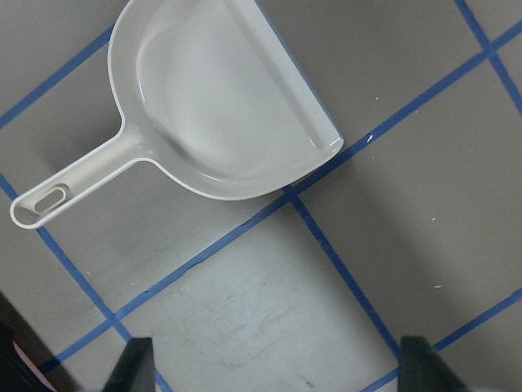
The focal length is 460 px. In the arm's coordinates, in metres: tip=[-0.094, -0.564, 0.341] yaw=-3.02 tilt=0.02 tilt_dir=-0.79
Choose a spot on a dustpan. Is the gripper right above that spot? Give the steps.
Dustpan: at (217, 105)
Spot straight below the gripper: (266, 210)
Error right in the image ≈ -0.048 m
Error up in the image ≈ 0.108 m
Image right, in the arm's axes = (cos(yaw), sin(yaw)) = (cos(-3.02), sin(-3.02)) = (-0.993, -0.121)
Image up, in the arm's axes = (-sin(yaw), cos(yaw)) = (0.121, -0.993)
Move = error right × image right + error up × image up = -0.048 × (-0.993, -0.121) + 0.108 × (0.121, -0.993) = (0.061, -0.101) m
New position = tip + move = (-0.094, -0.564) + (0.061, -0.101) = (-0.033, -0.665) m
Distance to move = √(0.061² + (-0.101)²) = 0.118 m
Lined up (within 0.02 m)? 0.118 ≥ 0.02, so no
